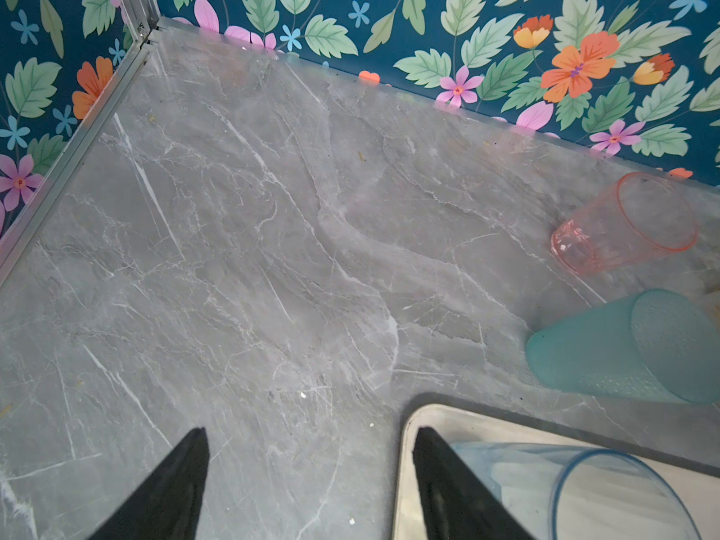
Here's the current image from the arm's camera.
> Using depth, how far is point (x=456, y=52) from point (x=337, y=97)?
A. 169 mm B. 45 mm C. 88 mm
A.
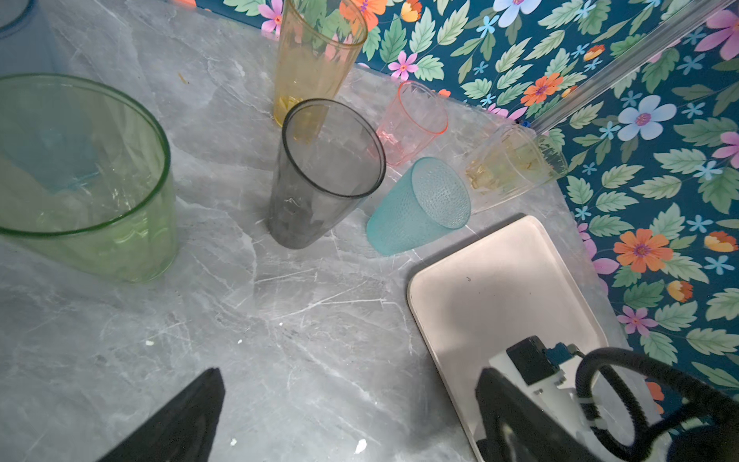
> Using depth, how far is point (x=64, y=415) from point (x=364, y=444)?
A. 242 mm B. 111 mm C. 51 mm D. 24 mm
A.
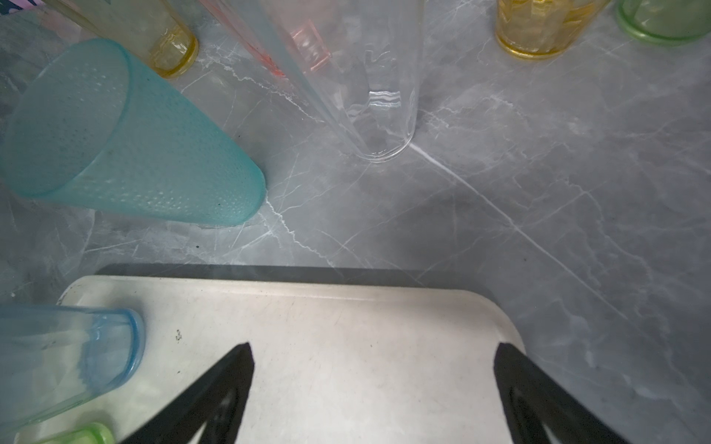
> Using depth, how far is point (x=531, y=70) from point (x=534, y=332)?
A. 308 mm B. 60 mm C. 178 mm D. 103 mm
C.
